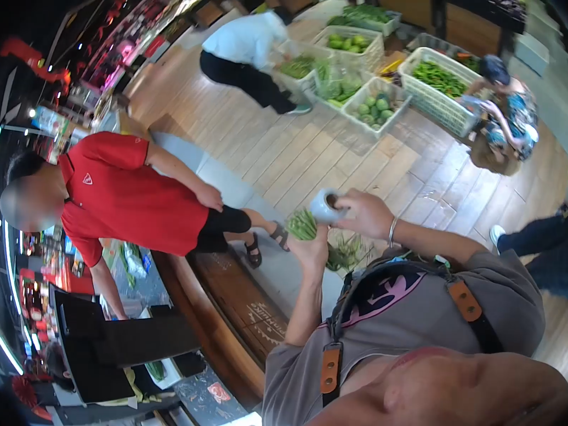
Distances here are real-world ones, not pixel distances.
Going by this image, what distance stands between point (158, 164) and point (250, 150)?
148.0 cm

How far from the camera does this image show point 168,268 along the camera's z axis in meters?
1.18

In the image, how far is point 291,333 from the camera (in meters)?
0.38

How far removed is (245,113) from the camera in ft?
7.28

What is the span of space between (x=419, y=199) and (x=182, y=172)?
1428 mm

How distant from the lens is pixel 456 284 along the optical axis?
195mm

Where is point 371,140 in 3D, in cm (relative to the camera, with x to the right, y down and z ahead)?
(68.2, -57.6, 154.9)

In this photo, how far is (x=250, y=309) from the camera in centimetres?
124.4

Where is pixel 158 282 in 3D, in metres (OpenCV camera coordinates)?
(-0.680, 0.365, 0.992)

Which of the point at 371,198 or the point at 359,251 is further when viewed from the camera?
the point at 359,251

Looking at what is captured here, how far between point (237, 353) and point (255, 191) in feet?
4.27

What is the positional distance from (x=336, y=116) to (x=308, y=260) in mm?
1653

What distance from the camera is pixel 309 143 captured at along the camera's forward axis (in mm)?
1749

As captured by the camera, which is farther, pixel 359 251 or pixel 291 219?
pixel 359 251

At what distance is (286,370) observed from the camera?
0.25 m

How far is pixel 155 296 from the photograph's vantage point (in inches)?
38.56

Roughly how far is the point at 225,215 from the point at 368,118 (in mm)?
1265

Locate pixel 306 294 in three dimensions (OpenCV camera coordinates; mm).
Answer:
(40, 149, 381)

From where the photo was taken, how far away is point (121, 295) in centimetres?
119.8

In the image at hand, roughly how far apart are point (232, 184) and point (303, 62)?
140.0 centimetres
